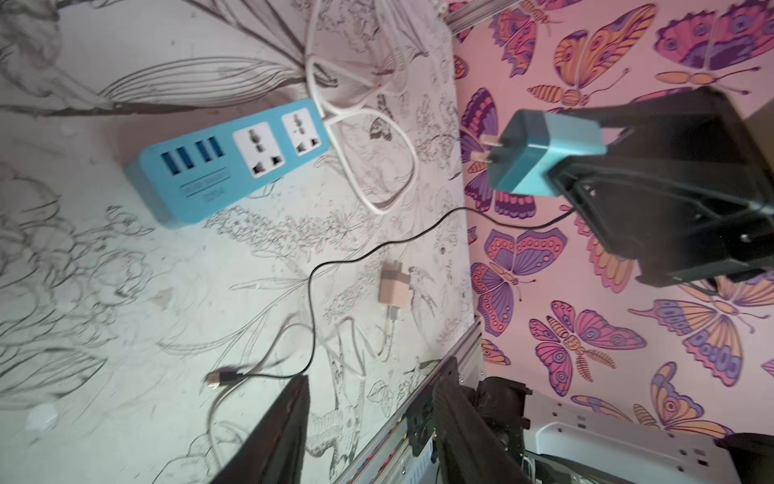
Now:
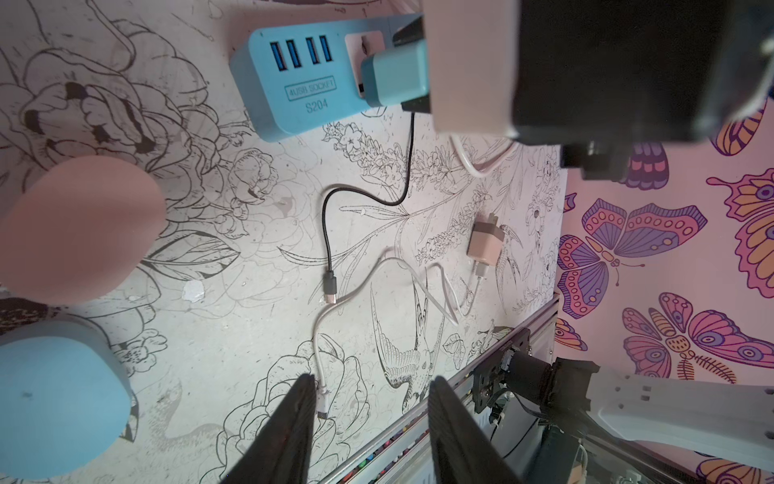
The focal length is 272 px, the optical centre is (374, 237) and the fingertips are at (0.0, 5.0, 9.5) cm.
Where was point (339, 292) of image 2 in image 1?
[238, 372]
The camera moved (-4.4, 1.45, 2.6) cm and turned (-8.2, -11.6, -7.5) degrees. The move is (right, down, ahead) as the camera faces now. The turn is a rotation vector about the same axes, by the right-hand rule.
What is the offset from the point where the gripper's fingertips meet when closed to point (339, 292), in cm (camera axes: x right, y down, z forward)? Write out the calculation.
In image 1: (238, 372)
Lens distortion: small
Corrected for the turn = (238, 372) rotated by (8.2, 11.6, 7.5) degrees = (295, 305)
Shift in x = 295 − 339 = -44 px
Pixels from centre = 295 − 374 = -79 px
Depth = (focal length × move right − pixels from centre × move ahead) ÷ shift = (272 × (-4.4) − (-79) × 2.6) ÷ (-44) = (-1196.8 − (-205.4)) ÷ (-44) = -991.4 ÷ (-44) = 22.5 cm
Right of the camera ≈ -2.9 cm
Down from the camera ≈ 4.3 cm
Offset = (right, down, depth) − fingertips = (-2.9, 4.3, 22.5) − (0.0, 5.0, 9.5) = (-2.9, -0.7, 13.0) cm
Between the fingers? no
